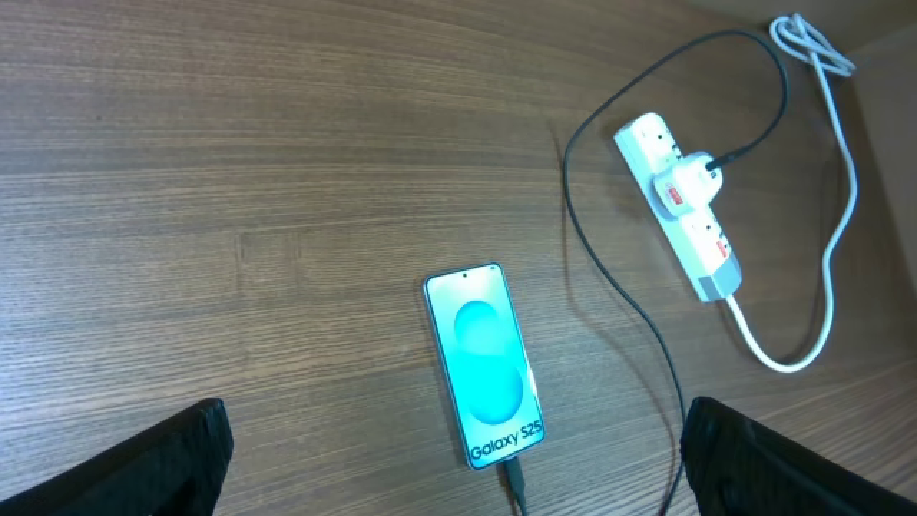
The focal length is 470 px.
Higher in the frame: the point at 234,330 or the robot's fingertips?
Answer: the point at 234,330
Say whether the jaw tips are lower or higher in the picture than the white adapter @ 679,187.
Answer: lower
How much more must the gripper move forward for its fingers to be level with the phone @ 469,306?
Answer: around 23.6 centimetres
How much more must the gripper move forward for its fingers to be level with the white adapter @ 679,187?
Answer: around 35.4 centimetres
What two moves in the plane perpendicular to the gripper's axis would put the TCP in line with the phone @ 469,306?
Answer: right by 0.8 centimetres, then down by 11.8 centimetres
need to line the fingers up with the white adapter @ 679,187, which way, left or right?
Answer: right
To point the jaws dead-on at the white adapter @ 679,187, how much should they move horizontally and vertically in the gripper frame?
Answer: right by 20.9 centimetres, then down by 5.9 centimetres
